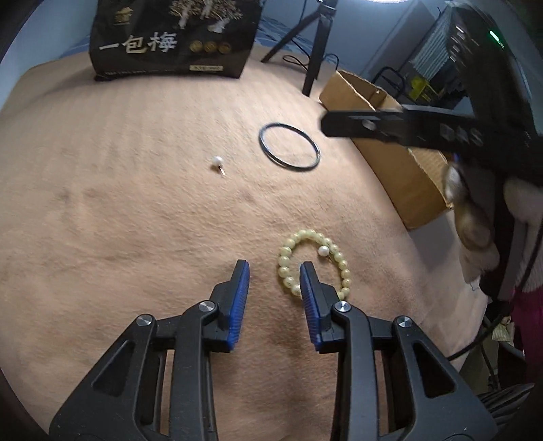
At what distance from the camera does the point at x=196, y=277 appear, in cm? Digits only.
11.9
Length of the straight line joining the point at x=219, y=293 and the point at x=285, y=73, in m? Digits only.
0.385
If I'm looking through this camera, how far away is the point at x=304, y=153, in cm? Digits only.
21.3
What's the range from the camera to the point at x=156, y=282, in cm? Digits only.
10.7
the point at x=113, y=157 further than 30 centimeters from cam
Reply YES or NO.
NO.
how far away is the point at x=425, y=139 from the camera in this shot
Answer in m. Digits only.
0.071
